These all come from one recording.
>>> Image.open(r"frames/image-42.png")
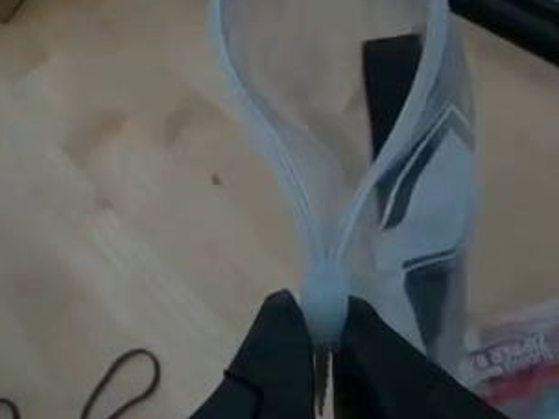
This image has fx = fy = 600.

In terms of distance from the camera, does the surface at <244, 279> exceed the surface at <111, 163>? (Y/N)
N
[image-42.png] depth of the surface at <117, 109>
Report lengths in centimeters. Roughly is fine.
38 centimeters
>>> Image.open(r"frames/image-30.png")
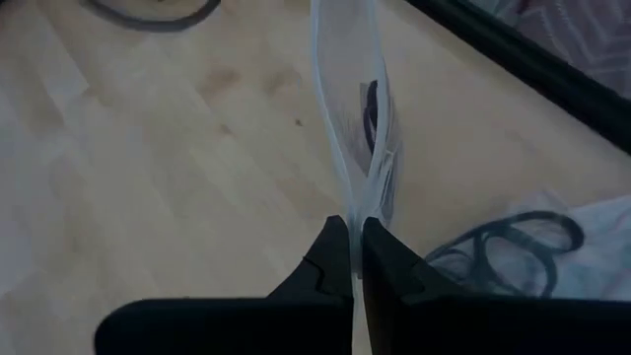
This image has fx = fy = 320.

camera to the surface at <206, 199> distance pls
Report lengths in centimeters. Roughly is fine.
28 centimeters
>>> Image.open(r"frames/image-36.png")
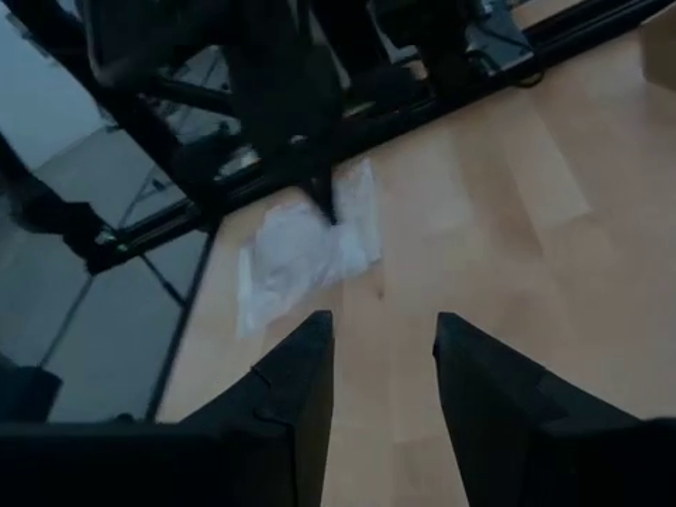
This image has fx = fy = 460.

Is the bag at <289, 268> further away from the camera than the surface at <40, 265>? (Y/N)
N
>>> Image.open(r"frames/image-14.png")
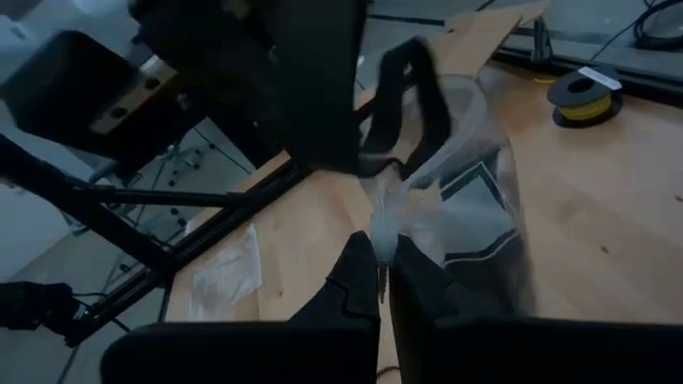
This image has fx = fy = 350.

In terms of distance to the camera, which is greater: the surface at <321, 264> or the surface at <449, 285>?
the surface at <321, 264>
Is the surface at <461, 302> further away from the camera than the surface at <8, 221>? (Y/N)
N
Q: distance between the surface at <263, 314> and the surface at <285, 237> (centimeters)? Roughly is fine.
14 centimeters
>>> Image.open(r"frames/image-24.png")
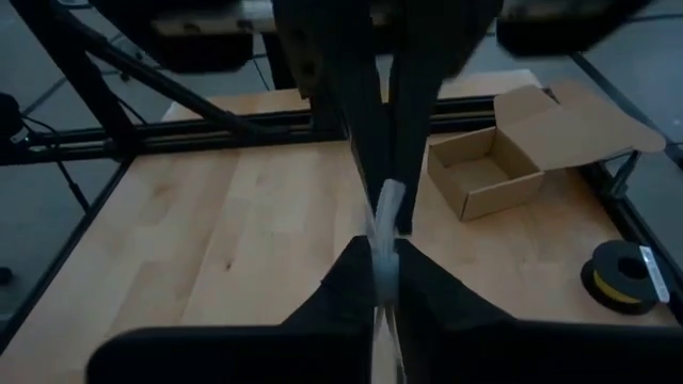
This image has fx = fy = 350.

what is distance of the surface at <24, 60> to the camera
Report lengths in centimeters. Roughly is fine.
275 centimeters
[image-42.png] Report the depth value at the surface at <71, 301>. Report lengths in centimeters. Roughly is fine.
33 centimeters
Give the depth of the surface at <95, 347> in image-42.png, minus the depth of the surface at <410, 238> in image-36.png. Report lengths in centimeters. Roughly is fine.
-11 centimeters
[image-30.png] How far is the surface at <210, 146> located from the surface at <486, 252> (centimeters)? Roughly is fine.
24 centimeters
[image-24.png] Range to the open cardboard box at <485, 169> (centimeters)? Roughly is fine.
50 centimeters
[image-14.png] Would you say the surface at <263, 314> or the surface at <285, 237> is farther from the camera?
the surface at <285, 237>
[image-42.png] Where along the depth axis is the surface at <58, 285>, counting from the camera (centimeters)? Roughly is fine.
34 centimeters
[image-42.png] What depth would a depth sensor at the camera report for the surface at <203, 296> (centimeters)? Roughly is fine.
31 centimeters
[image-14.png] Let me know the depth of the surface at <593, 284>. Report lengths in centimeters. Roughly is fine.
27 centimeters
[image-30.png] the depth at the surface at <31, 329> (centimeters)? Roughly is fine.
27 centimeters
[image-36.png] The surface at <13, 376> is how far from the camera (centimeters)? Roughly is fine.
111 centimeters
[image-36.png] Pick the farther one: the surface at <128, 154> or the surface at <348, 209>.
the surface at <128, 154>
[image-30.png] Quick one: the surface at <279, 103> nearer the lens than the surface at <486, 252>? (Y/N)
N
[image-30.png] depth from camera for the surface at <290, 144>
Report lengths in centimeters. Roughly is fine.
29 centimeters
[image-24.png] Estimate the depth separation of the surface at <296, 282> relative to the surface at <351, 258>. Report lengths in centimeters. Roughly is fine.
33 centimeters
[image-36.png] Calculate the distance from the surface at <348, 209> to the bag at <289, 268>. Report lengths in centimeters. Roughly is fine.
9 centimeters
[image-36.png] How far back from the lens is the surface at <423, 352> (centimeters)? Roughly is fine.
34 centimeters
